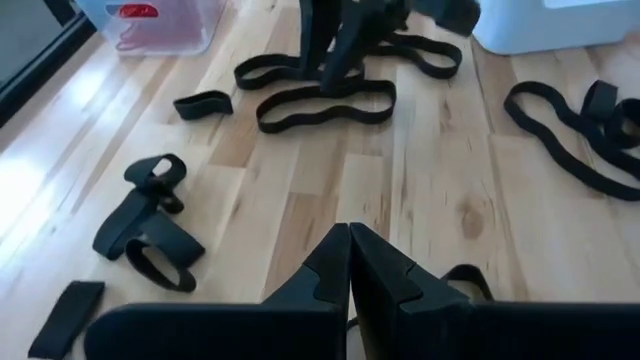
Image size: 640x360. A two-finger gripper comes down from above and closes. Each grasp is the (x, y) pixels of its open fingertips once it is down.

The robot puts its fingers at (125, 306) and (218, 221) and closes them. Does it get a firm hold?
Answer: Yes

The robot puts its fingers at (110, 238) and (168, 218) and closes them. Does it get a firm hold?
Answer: No

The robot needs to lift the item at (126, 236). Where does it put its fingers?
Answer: [[127, 276], [191, 195]]

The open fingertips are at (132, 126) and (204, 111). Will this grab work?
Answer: No

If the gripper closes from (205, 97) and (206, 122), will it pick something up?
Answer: Yes

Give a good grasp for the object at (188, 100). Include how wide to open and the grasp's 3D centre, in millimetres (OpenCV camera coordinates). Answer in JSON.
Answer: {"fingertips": [[170, 115], [240, 103]], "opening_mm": 73, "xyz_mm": [-121, -76, 337]}

